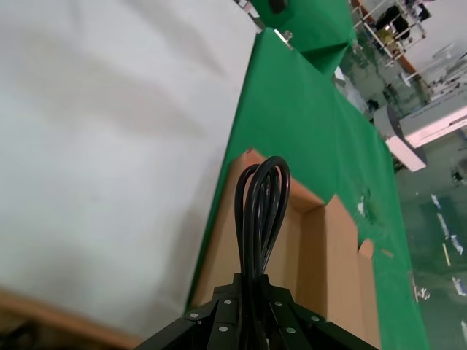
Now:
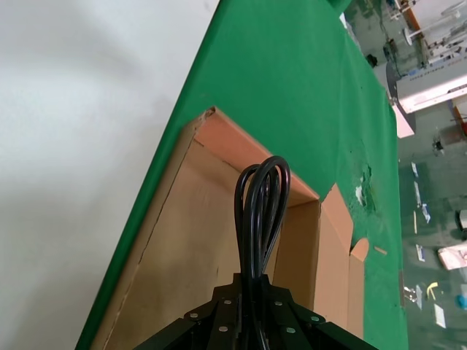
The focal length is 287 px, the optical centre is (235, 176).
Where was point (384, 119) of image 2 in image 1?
[378, 151]
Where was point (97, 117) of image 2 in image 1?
[190, 157]
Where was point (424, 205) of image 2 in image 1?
[453, 236]
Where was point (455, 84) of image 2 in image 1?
[455, 117]
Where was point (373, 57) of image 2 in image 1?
[374, 102]
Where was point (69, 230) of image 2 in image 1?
[184, 213]
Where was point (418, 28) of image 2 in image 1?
[414, 71]
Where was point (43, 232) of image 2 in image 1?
[174, 213]
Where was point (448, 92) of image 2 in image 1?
[450, 124]
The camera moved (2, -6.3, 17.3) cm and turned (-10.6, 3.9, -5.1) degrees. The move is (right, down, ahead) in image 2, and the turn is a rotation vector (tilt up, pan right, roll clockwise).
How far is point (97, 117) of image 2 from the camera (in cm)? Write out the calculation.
In image 1: (190, 157)
Lens distortion: small
With the camera's turn undone = (190, 157) rotated by (10.6, -3.9, 5.1) degrees = (172, 97)
Shift in x = 172 − 97 = 75 px
Pixels from centre = 172 − 235 = -63 px
Depth = (focal length × move right − pixels from centre × move ahead) / shift = (287 × 2 − (-63) × 17.3) / 75 = (574 − (-1089.9)) / 75 = 1663.9 / 75 = 22.2 cm
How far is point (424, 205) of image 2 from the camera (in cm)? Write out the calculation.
In image 1: (453, 236)
Lens distortion: small
With the camera's turn undone = (453, 236) rotated by (10.6, -3.9, 5.1) degrees = (415, 197)
Shift in x = 415 − 424 = -9 px, too small to triangulate
Depth ≈ 313.4 cm
